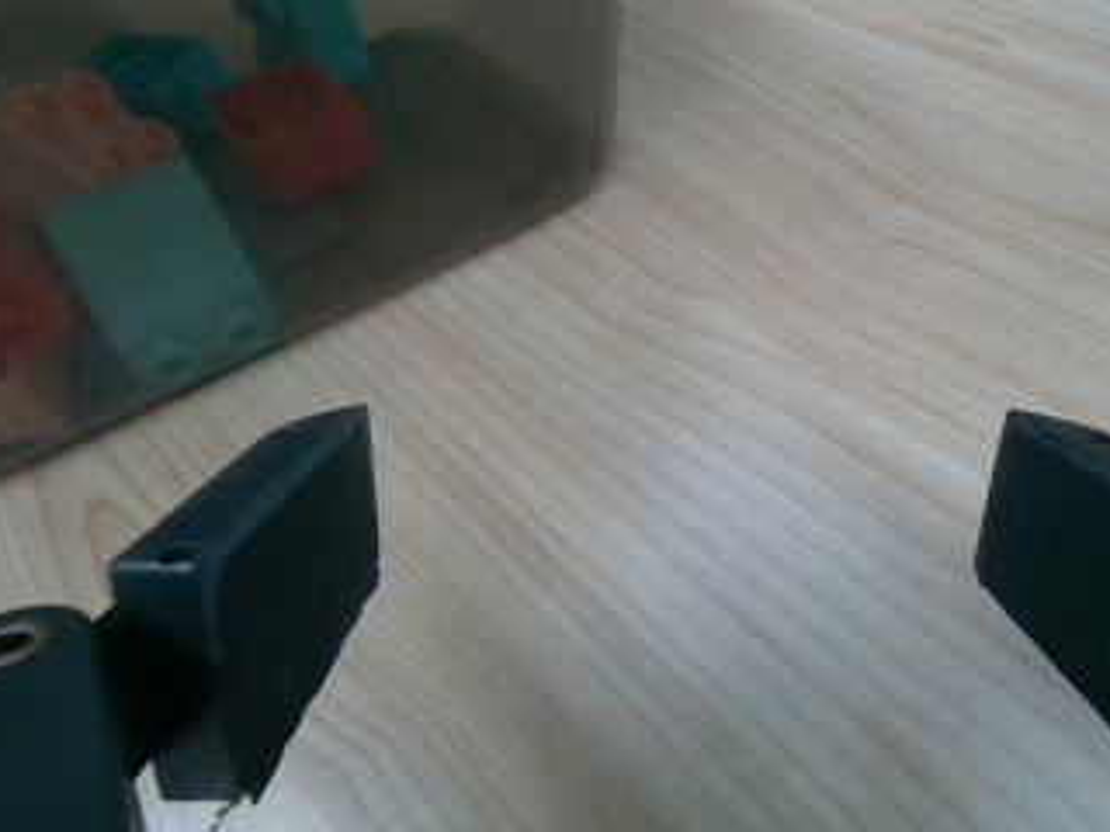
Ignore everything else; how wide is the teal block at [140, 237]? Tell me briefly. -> To grasp the teal block at [140, 237], the gripper must open about 1.2 inches.
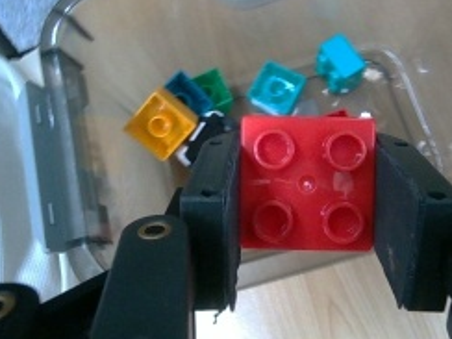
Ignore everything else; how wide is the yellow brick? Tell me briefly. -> To grasp the yellow brick, the gripper must open about 1.3 inches.
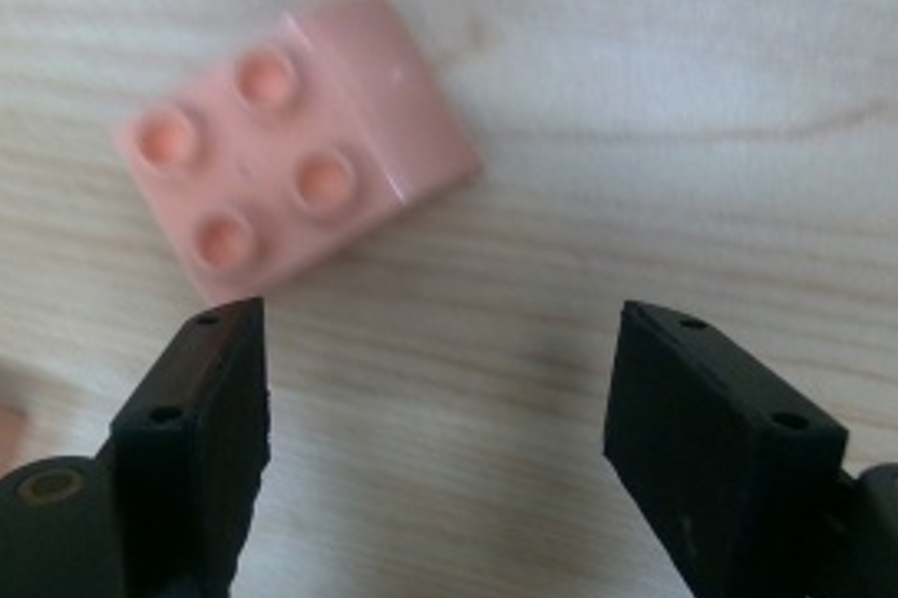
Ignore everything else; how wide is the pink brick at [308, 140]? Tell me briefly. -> To grasp the pink brick at [308, 140], the gripper must open about 1.4 inches.
